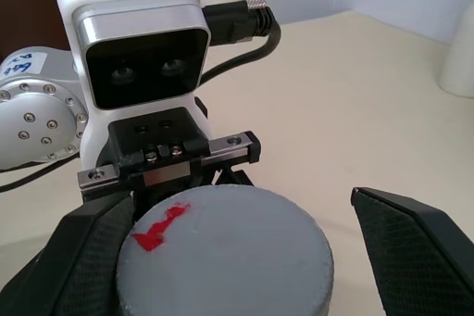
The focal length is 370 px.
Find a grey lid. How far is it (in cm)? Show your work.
Pixel: (222, 264)
Edge pixels: (118, 288), (331, 288)
Size in pixels = 331 - 118 = 213 px
Physical size: about 4.4 cm
Distance from the camera = focal length * physical size / size in pixels = 370 * 4.4 / 213 = 7.6 cm
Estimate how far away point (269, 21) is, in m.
0.147
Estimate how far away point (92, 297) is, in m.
0.070
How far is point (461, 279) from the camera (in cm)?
6.1
